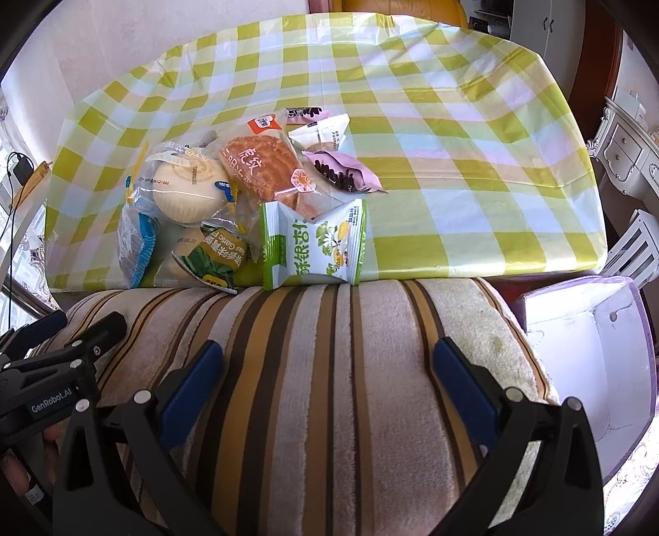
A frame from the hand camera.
camera range to the point at (358, 234) ... 169 millimetres.
camera depth of the point at (273, 425) ... 80 millimetres.
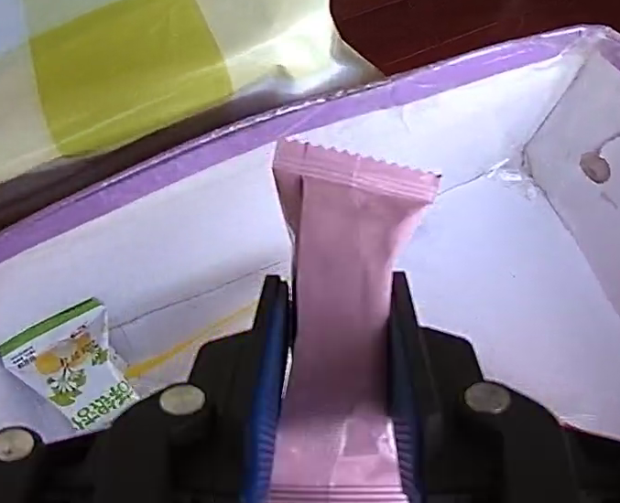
camera range to the point at (121, 344) ... 259 millimetres.
camera depth of the point at (349, 456) ... 110 millimetres.
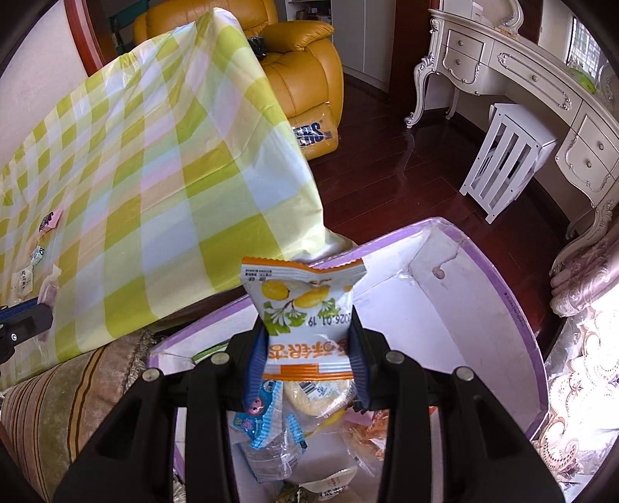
camera range to the point at (123, 248) ... 181 millimetres.
camera depth of the point at (412, 420) ... 49 millimetres.
